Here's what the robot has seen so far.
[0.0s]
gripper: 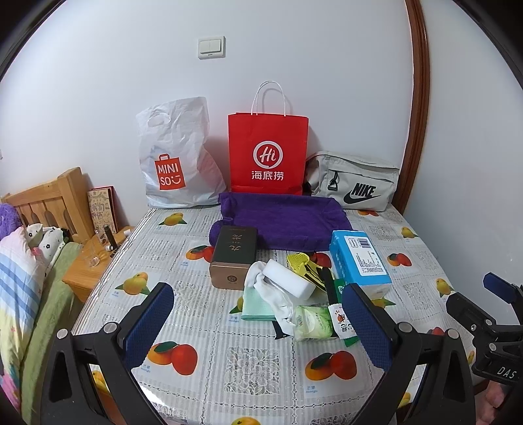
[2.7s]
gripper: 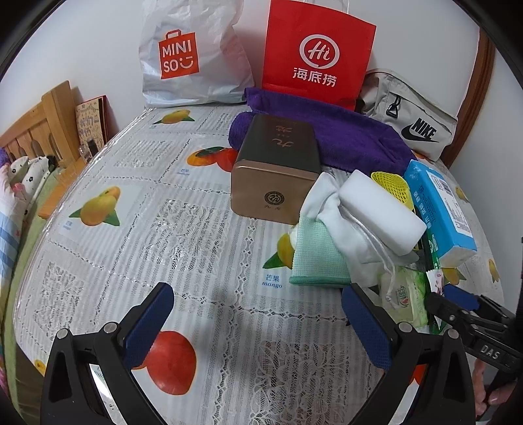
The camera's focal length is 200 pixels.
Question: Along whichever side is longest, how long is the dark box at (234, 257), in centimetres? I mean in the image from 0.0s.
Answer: Approximately 13.5 cm

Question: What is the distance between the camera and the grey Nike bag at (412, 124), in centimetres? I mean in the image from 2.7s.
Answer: Approximately 34.6 cm

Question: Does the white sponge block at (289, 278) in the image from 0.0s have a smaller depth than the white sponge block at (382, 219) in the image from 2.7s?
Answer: No

